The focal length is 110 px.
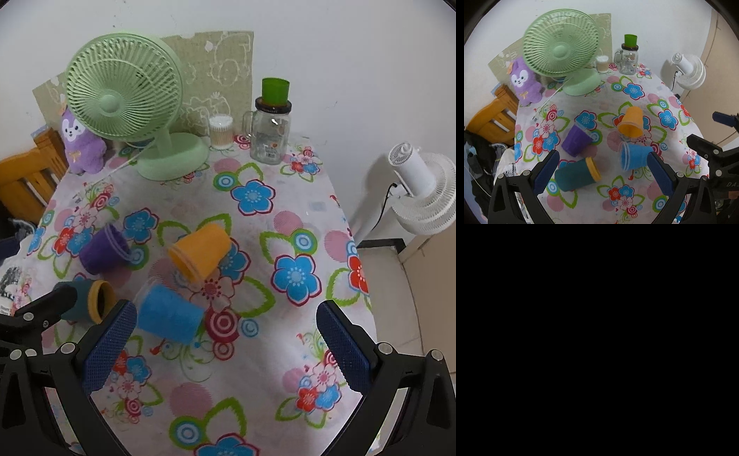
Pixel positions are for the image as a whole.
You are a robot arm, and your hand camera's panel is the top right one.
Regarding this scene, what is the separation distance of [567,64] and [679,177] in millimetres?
312

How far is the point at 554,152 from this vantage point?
0.335ft

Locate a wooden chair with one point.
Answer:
[493, 117]

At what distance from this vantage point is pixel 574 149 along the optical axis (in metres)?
0.252

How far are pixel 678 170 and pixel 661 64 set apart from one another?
2.430ft

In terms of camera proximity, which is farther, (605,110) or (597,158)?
(605,110)

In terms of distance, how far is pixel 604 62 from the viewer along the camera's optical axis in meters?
0.422

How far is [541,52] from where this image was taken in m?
0.185

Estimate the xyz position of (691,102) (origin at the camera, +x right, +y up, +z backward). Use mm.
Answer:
(1163, 230, -1004)

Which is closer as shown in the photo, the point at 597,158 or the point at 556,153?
the point at 556,153

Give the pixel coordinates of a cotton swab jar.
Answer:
[602, 63]

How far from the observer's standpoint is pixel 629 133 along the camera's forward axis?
300 millimetres

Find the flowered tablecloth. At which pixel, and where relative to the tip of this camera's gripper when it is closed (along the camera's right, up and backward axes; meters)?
[636,203], offset (0.091, -0.188, -0.076)

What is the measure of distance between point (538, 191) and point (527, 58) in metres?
0.301

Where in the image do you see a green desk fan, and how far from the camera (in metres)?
(562,50), 0.198 metres

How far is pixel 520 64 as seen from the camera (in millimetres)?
289

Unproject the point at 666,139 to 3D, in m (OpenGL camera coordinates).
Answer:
(0.206, -0.061, -0.290)

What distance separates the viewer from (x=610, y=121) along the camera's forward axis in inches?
13.27

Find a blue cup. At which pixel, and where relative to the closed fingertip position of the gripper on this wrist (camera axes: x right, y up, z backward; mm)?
(634, 157), offset (70, -48, -83)

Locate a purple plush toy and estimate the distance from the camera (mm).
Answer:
[524,81], 319 mm

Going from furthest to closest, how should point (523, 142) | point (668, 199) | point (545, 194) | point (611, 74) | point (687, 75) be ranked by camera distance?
point (687, 75), point (611, 74), point (523, 142), point (545, 194), point (668, 199)

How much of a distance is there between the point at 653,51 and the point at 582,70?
1.582ft

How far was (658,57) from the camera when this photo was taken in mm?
573
